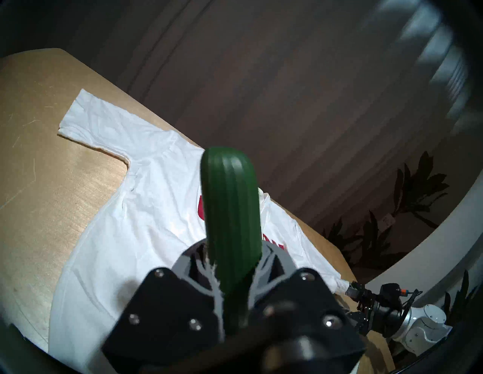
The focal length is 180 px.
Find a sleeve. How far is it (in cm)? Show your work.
Position in the image: (94, 122)
Edges: (68, 110), (156, 152)
Size in pixels = sqrt((156 - 68)^2 + (152 - 110)^2) = 98 px
Physical size ≈ 15.5 cm
Distance from the camera = focal length * physical size / size in pixels = 180 * 15.5 / 98 = 28.5 cm
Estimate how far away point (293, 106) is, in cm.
102.3
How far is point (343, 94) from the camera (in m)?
0.987
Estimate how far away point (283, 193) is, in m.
1.308
